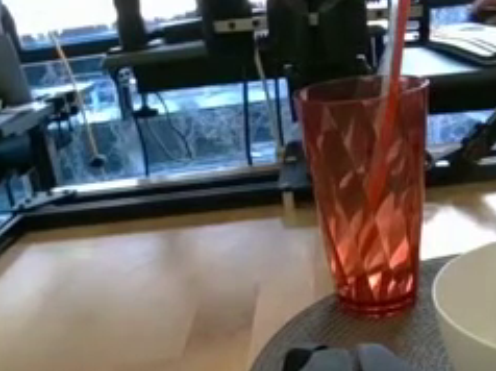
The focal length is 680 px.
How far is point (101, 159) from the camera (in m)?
2.96
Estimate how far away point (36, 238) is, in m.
0.74
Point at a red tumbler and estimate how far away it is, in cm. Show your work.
Position in the image: (372, 228)
Opposite edges: (362, 78), (362, 315)
Apparent span = 315 − 78 = 237 px
Real span ≈ 17.2 cm
Distance from the camera = focal length × real span / apparent span = 680 × 17.2 / 237 = 49.4 cm
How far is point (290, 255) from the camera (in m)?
0.61
